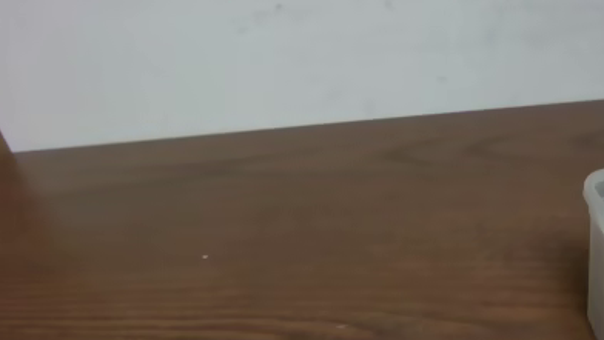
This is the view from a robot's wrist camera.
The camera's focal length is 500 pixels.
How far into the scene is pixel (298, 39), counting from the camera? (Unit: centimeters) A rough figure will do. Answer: 57 cm
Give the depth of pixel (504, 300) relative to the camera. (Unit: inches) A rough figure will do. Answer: 12 in
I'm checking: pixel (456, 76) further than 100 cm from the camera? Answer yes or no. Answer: no
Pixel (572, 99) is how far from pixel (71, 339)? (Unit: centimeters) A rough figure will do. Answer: 54 cm
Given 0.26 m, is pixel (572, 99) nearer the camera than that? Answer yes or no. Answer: no
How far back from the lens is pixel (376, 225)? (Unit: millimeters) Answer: 419 mm
